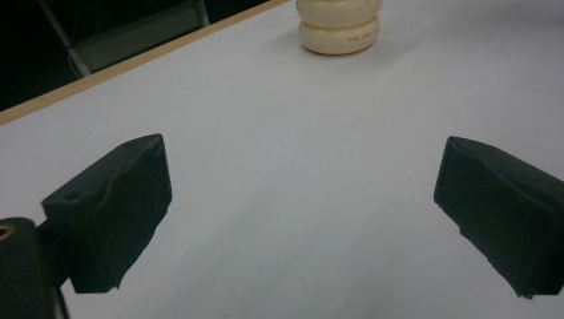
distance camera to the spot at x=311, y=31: 35.4cm
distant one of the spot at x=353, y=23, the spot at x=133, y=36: the spot at x=133, y=36
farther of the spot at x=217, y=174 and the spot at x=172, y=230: the spot at x=217, y=174
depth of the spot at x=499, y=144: 21.9cm
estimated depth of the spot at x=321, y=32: 34.7cm
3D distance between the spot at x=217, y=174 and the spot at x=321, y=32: 22.6cm
